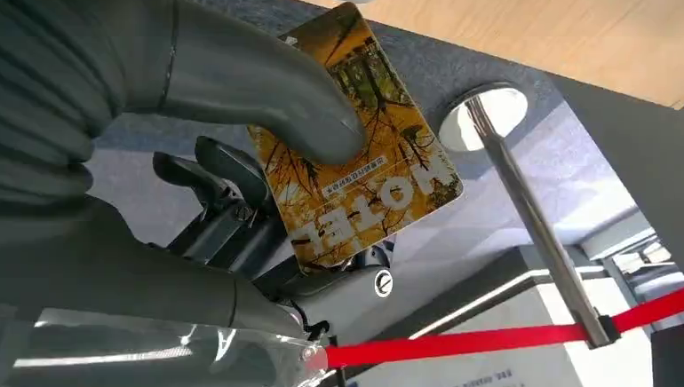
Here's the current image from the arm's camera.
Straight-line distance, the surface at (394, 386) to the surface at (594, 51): 438 centimeters.
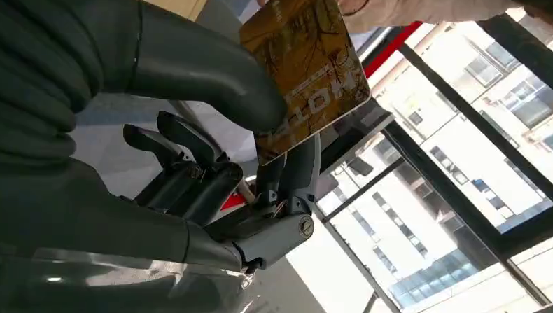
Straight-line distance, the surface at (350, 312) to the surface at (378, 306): 40 centimeters.
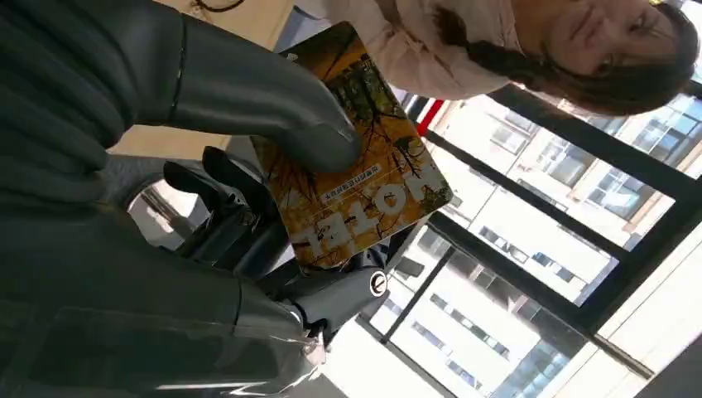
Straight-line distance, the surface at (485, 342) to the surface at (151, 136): 340 centimeters.
